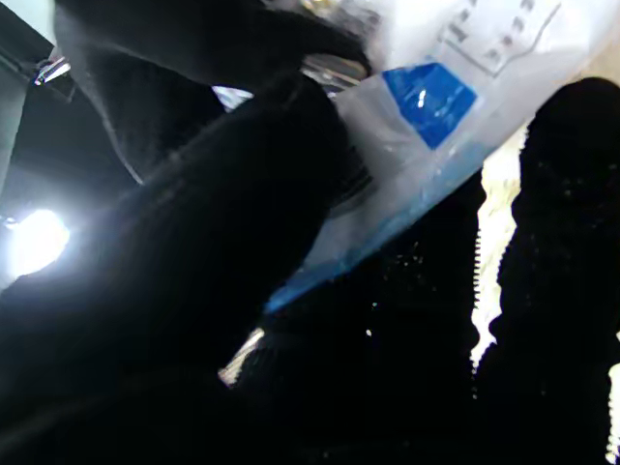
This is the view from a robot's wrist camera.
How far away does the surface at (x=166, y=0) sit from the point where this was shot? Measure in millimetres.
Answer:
124 mm
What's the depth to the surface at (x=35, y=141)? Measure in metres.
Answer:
3.105 m
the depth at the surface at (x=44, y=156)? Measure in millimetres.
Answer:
3110 mm
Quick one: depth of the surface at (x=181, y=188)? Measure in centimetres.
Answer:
7.1 cm
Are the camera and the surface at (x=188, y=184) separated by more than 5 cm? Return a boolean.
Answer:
True
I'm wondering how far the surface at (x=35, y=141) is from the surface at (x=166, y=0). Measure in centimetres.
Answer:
336.2 cm
